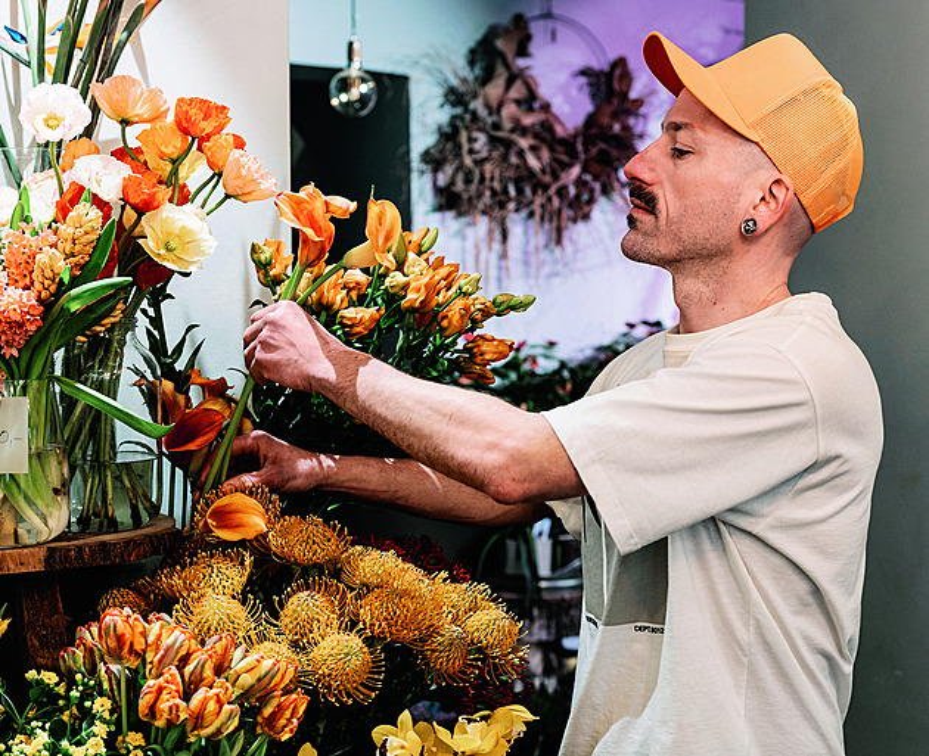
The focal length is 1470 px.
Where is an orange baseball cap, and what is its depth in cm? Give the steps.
Position in the image: (779, 114)
Edge pixels: (655, 31), (858, 179)
Size in pixels = √((858 − 655)² + (179 − 31)²) = 251 px
Actual size ≈ 28.7 cm
Depth = focal length × actual size / size in pixels = 1470 × 28.7 / 251 = 168.1 cm
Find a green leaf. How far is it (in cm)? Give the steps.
Position in the image: (111, 408)
Edge pixels: (52, 378), (165, 435)
Size in pixels = √((165 − 52)² + (435 − 378)²) = 127 px
Actual size ≈ 12.1 cm
Depth = focal length × actual size / size in pixels = 1470 × 12.1 / 127 = 140.1 cm
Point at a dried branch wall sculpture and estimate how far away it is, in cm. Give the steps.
Position in the image: (528, 139)
Edge pixels: (440, 136), (634, 145)
Size in pixels = √((634 − 440)² + (145 − 136)²) = 194 px
Actual size ≈ 41.0 cm
Depth = focal length × actual size / size in pixels = 1470 × 41.0 / 194 = 310.7 cm
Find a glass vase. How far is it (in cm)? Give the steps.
Position in the image: (106, 442)
Edge pixels: (95, 333), (115, 531)
Size in pixels = √((115 − 95)² + (531 − 333)²) = 199 px
Actual size ≈ 20.1 cm
Depth = focal length × actual size / size in pixels = 1470 × 20.1 / 199 = 148.5 cm
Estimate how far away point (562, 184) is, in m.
3.140
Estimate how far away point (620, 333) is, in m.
3.166
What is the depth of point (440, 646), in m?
1.476
